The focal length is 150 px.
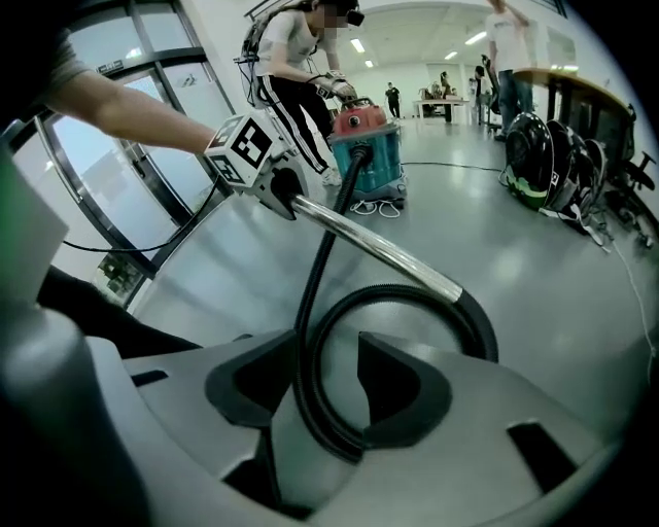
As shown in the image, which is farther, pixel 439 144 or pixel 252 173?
pixel 439 144

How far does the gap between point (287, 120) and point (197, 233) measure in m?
1.67

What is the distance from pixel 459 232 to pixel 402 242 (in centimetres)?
23.6

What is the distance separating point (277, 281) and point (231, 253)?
0.52 m

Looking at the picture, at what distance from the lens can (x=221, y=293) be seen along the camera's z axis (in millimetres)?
689

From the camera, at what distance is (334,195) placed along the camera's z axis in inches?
37.52

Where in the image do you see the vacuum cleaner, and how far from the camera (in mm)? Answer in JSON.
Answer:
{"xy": [368, 154], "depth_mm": 538}

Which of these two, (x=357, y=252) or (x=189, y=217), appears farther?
(x=189, y=217)

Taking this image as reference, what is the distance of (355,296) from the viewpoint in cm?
44.9

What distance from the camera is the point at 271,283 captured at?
624 millimetres

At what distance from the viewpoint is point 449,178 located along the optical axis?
717 millimetres

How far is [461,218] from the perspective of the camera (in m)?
0.51

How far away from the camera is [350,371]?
33.6 centimetres

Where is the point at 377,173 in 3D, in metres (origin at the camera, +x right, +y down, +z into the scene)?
(0.231, -0.375, 0.620)

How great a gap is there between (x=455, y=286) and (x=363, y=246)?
0.16m

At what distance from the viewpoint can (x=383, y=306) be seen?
42.0 centimetres

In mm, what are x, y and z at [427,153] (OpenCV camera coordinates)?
(874, -890, 1038)

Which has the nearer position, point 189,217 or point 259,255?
point 259,255
